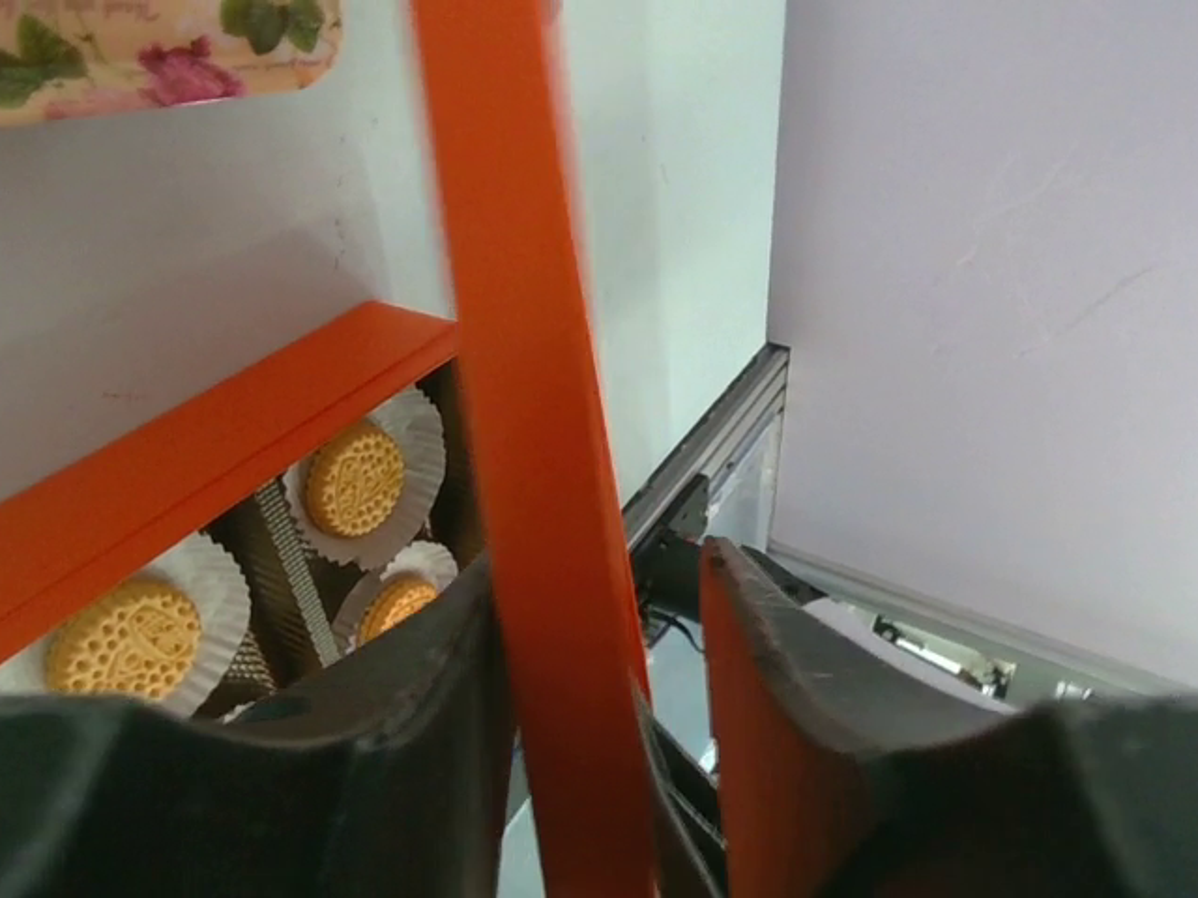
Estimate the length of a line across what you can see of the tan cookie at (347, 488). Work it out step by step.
Physical size ≈ 4.8 cm
Edge pixels: (314, 522), (395, 441)
Apparent size = sqrt((395 - 314)^2 + (522 - 441)^2) = 115 px
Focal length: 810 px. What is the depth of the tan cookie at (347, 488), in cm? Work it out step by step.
Depth = focal length * physical size / apparent size = 810 * 4.8 / 115 = 33.8 cm
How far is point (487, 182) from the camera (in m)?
0.089
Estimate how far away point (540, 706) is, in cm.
10.4
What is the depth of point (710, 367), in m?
0.699
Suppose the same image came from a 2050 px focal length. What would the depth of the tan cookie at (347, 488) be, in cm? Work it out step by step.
Depth = focal length * physical size / apparent size = 2050 * 4.8 / 115 = 85.6 cm
